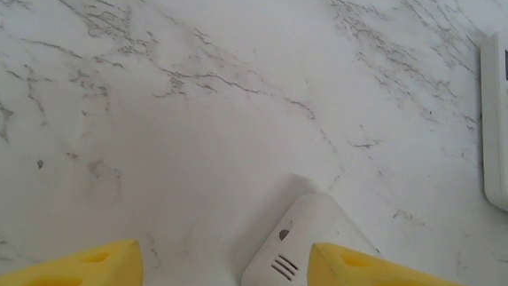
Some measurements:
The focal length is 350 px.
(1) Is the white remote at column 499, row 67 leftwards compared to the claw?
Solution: No
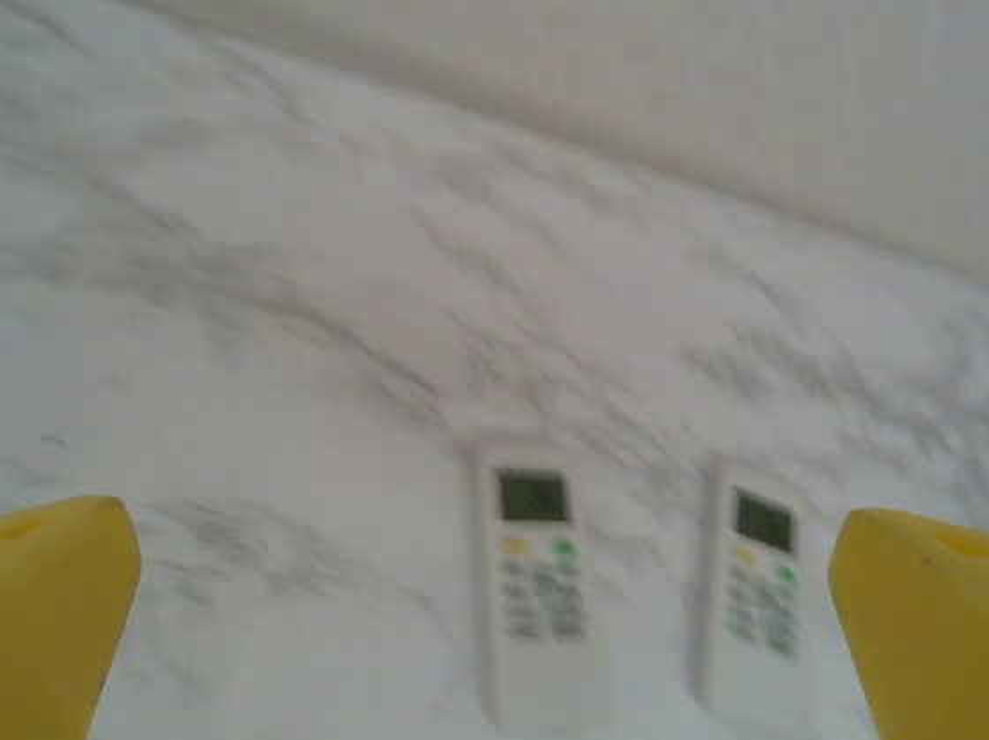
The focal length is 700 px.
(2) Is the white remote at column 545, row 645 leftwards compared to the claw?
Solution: No
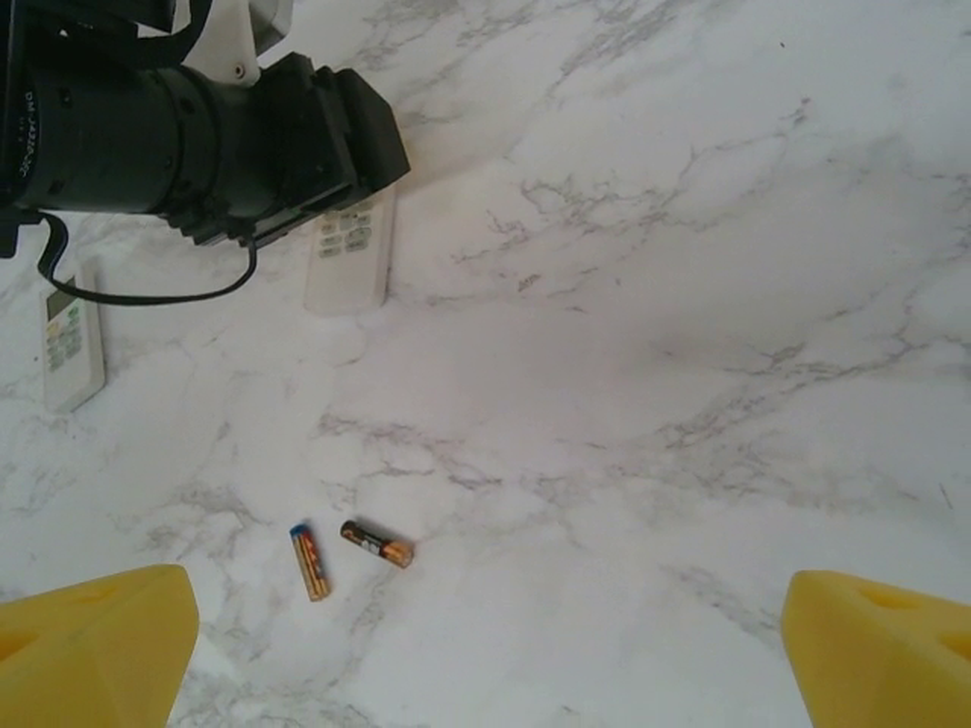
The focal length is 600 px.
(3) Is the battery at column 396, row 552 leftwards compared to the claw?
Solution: Yes
